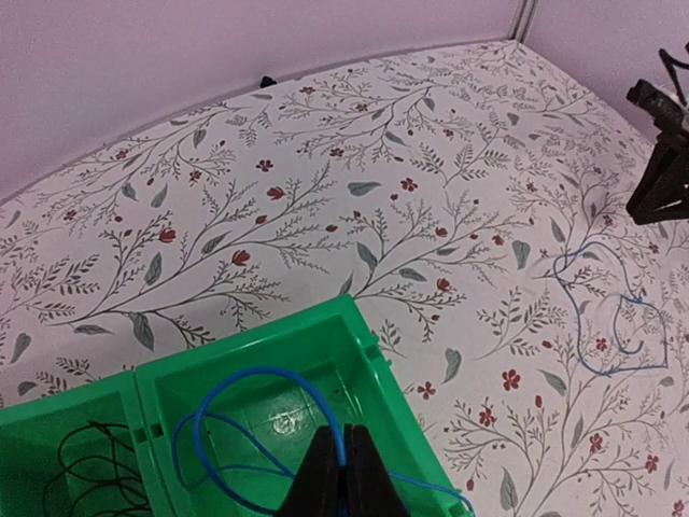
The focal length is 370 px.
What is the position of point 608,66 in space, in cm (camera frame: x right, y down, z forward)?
(51.0, -35.7, 50.8)

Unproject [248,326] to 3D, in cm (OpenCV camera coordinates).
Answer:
(-6.8, 5.4, 25.9)

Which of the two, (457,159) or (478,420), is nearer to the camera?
(478,420)

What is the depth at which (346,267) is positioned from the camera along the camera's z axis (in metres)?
0.291

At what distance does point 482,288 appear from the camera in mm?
288

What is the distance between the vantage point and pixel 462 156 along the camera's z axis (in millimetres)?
376

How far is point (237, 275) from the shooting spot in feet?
0.925

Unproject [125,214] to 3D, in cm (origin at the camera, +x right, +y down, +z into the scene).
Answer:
(-20.7, -3.7, 30.9)

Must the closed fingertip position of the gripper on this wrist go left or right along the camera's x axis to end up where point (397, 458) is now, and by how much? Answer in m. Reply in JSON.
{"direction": "right", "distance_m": 0.029}

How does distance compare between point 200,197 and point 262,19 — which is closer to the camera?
point 200,197

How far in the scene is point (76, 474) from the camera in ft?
0.569

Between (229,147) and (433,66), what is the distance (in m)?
0.332

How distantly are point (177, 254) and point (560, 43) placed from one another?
2.559 feet

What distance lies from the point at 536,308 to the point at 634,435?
0.150 meters

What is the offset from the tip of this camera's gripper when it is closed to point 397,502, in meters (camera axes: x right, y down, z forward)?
(0.010, -0.005, -0.036)

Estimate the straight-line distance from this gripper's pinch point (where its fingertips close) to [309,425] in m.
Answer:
0.143

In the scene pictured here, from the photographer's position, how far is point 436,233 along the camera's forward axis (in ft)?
1.038

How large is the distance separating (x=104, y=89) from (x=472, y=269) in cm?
43.7

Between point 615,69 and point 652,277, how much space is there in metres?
0.454

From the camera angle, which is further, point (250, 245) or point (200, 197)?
point (200, 197)

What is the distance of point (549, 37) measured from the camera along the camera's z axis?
0.586 m

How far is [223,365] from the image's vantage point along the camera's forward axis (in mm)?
173

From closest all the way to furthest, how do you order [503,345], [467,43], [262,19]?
[503,345]
[262,19]
[467,43]

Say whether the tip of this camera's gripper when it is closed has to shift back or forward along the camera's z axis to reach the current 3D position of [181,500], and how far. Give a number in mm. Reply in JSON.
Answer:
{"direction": "forward", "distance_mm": 33}

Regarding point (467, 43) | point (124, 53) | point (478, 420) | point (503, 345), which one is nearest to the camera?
point (478, 420)

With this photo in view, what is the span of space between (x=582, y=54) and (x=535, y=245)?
53.4 centimetres

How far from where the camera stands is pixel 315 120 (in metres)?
0.395
